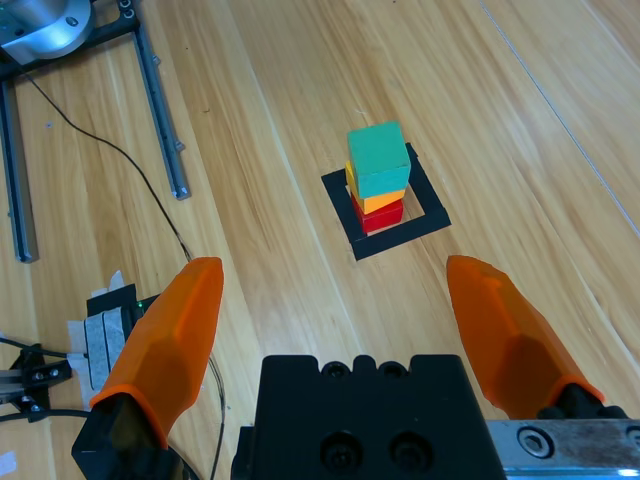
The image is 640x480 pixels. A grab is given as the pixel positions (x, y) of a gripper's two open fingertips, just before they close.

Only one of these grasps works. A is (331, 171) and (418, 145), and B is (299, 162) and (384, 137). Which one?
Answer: A

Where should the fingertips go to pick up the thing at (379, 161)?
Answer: [[340, 179], [415, 160]]

